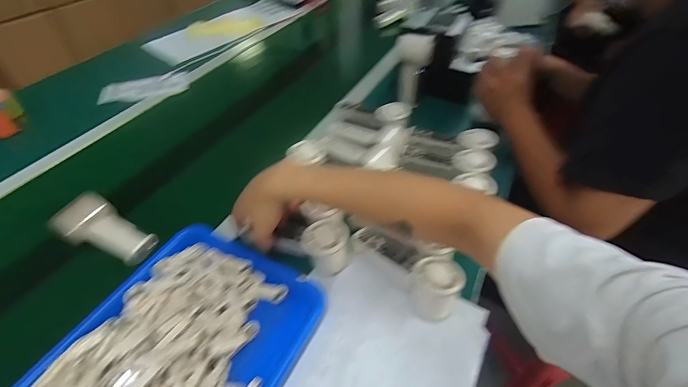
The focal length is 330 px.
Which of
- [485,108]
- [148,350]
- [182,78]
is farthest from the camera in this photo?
[182,78]

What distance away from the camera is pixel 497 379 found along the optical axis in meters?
0.990

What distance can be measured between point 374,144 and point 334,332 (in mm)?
320

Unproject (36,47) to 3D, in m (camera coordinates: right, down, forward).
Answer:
(-1.710, -0.812, 1.848)

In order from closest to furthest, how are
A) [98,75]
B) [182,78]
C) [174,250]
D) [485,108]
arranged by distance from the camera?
[174,250] < [485,108] < [182,78] < [98,75]

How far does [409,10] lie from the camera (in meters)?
1.124

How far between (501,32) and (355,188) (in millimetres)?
936

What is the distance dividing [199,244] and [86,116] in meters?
0.782

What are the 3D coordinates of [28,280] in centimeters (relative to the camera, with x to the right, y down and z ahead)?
(-52.7, 14.5, 55.3)

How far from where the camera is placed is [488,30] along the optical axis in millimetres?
982

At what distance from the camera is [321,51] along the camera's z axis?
4.739 feet

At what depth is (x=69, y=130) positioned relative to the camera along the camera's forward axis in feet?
3.085

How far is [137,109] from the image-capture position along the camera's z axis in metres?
0.791

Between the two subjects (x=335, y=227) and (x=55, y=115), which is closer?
(x=335, y=227)

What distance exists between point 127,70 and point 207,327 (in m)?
0.944

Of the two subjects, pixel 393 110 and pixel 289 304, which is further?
pixel 393 110

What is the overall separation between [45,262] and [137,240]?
23.9 cm

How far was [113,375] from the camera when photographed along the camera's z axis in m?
0.355

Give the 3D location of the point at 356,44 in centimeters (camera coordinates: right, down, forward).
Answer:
(8.4, -98.1, 217.0)

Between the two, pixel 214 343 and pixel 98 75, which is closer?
pixel 214 343

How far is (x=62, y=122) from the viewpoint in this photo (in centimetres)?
92.1

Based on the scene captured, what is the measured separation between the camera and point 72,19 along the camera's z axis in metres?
1.872

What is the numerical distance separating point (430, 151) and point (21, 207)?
0.762m
